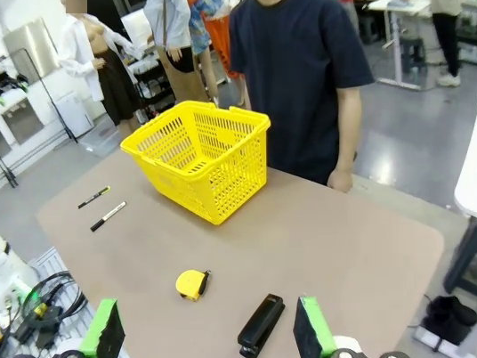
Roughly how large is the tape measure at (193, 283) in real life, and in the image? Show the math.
Physical span ≈ 6.6 cm
Opposite edges: (176, 279), (206, 287)
Apparent span = √((206 - 176)² + (287 - 279)²) = 31 px
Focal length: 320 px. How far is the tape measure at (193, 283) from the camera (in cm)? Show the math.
Distance = focal length · physical span / apparent span = 320 · 6.6 / 31 = 68.1 cm
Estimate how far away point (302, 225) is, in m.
0.699
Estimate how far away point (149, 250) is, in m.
0.793
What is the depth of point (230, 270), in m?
0.673
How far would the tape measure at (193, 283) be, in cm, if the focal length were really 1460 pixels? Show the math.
Distance = focal length · physical span / apparent span = 1460 · 6.6 / 31 = 310.8 cm
